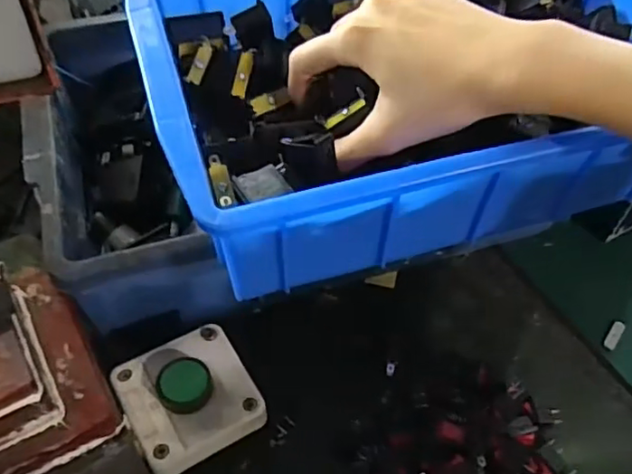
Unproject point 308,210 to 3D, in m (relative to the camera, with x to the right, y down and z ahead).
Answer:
(-0.002, -0.012, 0.268)

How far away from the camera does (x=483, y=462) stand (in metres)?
0.34

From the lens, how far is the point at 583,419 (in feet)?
1.20

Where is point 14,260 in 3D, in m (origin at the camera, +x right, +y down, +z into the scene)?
(-0.187, 0.016, 0.387)

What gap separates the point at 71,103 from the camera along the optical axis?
0.47 meters

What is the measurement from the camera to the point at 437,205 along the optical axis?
29.8cm

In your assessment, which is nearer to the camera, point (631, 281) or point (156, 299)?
point (156, 299)

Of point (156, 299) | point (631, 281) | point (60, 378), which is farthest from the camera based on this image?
point (631, 281)

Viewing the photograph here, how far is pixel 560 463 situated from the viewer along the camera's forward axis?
346mm

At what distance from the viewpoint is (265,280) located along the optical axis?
0.30 metres

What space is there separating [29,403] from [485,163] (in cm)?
23.9

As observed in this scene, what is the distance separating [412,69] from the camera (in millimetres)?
278

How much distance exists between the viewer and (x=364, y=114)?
12.13 inches

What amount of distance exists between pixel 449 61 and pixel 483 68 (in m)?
0.02

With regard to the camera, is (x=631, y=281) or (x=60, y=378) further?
(x=631, y=281)

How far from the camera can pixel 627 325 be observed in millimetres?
414

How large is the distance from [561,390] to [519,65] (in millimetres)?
229

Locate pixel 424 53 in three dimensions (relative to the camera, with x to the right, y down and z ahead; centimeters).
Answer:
(5.1, -8.4, 27.5)

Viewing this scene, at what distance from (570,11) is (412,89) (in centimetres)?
16.4

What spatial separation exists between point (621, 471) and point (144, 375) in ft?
0.97

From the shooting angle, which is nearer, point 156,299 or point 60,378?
point 60,378

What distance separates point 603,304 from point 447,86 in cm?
25.0

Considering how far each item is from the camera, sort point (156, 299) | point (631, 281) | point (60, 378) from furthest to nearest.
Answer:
point (631, 281) > point (156, 299) > point (60, 378)
